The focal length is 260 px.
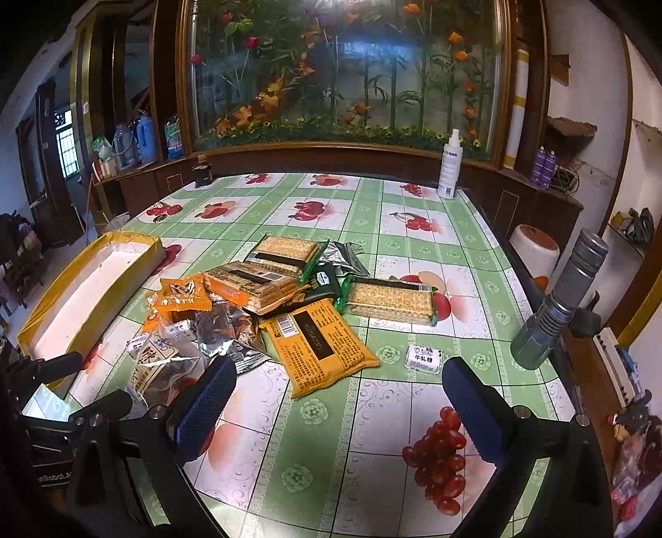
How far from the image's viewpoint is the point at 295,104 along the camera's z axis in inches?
42.73

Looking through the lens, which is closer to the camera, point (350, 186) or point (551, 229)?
point (350, 186)

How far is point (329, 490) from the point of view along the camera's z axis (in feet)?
0.450

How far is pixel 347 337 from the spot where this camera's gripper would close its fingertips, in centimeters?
9.3

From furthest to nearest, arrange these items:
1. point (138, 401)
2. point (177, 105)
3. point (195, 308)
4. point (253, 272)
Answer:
point (177, 105) > point (253, 272) > point (195, 308) > point (138, 401)

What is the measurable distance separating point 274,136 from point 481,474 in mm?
1503

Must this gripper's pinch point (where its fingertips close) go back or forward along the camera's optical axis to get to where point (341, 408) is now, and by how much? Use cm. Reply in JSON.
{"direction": "forward", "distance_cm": 6.0}

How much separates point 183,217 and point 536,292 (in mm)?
665

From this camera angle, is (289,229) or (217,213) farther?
(217,213)

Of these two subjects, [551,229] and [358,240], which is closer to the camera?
[358,240]

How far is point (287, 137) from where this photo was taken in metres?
1.195

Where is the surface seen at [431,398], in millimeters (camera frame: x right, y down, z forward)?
(80, 97, 193)

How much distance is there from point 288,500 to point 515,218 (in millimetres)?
1499

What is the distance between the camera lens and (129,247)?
1.151ft

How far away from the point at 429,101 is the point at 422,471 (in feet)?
4.756

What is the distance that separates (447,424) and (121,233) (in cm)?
56.1

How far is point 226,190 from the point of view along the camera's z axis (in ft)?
1.908

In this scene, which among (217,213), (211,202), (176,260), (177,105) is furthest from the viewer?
(177,105)

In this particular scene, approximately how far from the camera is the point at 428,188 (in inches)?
23.63

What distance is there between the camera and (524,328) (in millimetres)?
209

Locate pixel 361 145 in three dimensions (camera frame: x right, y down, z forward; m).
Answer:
(0.119, -0.698, 1.133)

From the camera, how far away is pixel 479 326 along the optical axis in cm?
25.5

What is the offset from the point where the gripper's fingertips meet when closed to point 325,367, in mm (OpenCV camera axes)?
(-11, 29, 67)

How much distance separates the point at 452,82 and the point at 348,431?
4.904 ft

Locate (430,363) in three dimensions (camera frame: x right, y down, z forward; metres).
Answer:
(0.081, 0.068, 0.206)

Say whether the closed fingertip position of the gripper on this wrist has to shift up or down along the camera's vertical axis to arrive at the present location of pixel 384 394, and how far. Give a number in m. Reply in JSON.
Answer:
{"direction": "down", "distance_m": 0.055}

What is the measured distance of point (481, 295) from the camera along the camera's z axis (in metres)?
0.295
